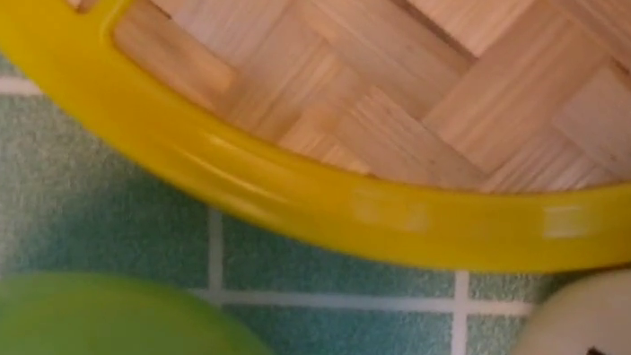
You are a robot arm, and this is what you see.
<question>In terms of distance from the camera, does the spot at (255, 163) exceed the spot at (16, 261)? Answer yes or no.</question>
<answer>No.</answer>
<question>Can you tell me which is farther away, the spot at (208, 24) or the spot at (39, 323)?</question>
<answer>Ranking the spot at (208, 24) and the spot at (39, 323) by depth, the farther comes out as the spot at (208, 24).</answer>
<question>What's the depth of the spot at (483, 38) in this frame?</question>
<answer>The camera is separated from the spot at (483, 38) by 127 mm.</answer>
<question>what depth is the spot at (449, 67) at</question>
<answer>The z-distance from the camera to the spot at (449, 67) is 129 mm.</answer>
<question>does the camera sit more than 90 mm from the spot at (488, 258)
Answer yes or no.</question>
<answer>Yes.</answer>
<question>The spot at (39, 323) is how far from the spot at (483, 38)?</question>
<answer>The distance of the spot at (483, 38) from the spot at (39, 323) is about 77 mm.</answer>
